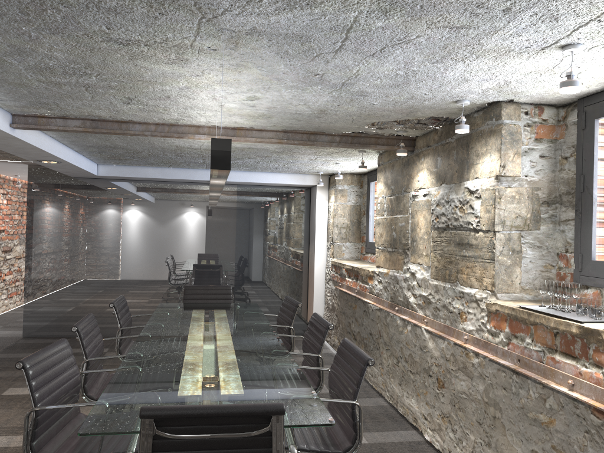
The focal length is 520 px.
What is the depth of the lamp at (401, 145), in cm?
376.6
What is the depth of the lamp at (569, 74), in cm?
201.5
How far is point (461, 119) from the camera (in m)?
2.835
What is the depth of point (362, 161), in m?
4.683
